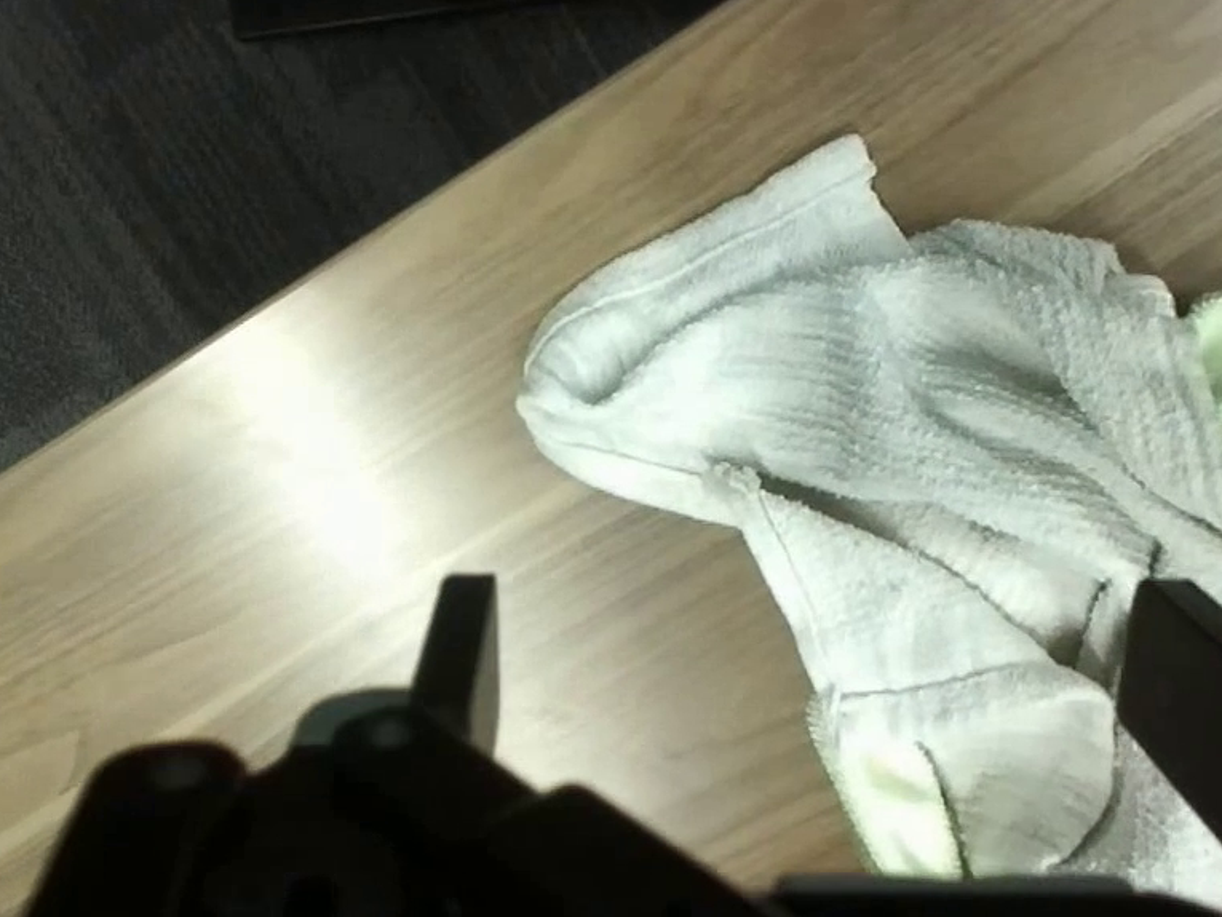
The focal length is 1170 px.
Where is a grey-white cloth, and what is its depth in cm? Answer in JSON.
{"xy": [919, 404], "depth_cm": 35.3}
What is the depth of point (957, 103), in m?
0.391
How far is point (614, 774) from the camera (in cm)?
42.7
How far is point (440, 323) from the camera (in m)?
0.403
